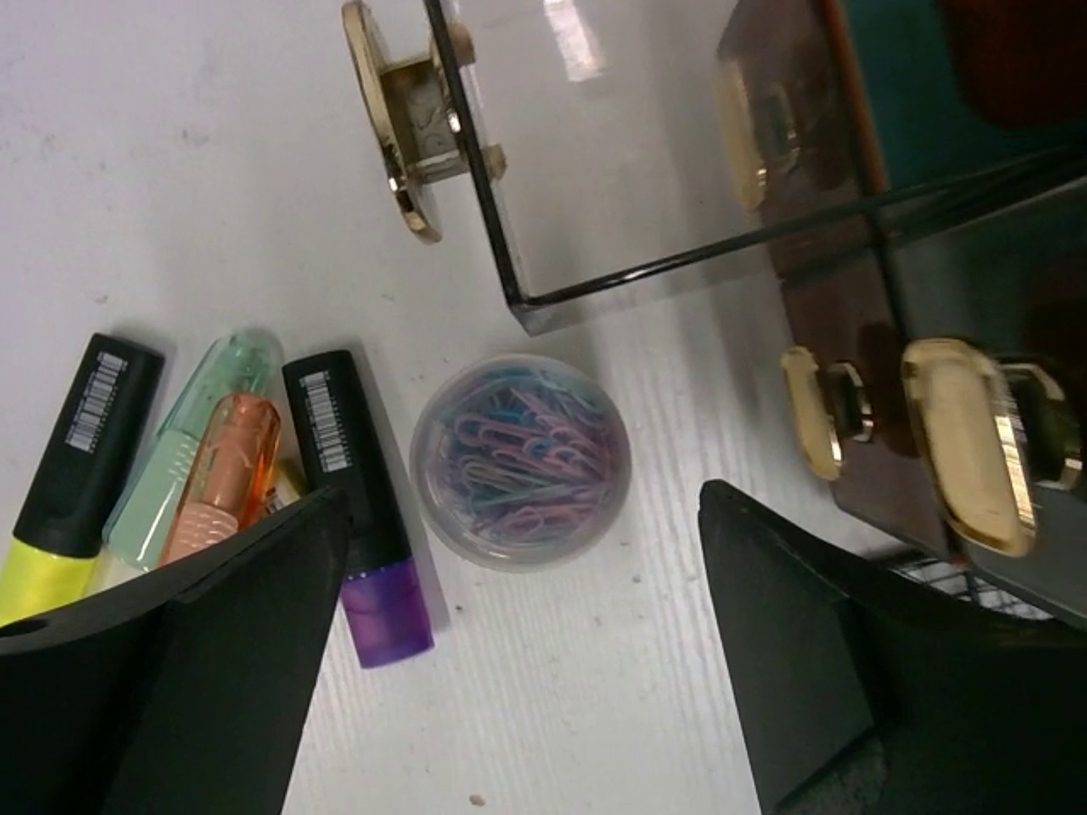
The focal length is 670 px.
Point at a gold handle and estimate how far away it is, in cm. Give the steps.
Position in the image: (982, 411)
Endpoints: (964, 341), (1036, 536)
Span in pixels = √((1036 - 964)² + (536 - 341)²) = 208 px
Physical span ≈ 3.4 cm
Depth = focal length · physical span / span in pixels = 670 · 3.4 / 208 = 11.0 cm
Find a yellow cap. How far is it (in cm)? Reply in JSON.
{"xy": [39, 581], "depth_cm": 22.0}
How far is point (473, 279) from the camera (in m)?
0.227
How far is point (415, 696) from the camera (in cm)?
23.6
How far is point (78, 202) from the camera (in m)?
0.228
